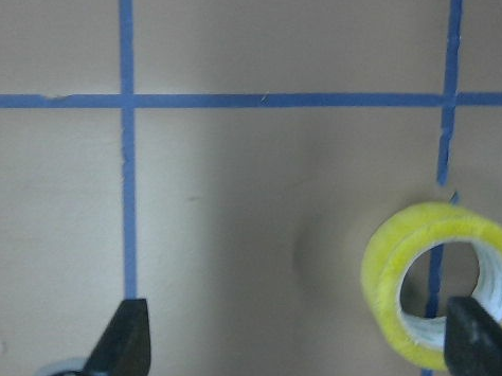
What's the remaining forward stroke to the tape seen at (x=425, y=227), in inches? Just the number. 7.0
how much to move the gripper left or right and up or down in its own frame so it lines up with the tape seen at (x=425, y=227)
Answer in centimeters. 9.6 to the right / 2.3 down
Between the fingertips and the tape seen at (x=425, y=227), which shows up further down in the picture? the fingertips
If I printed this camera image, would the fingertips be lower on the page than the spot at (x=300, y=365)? no
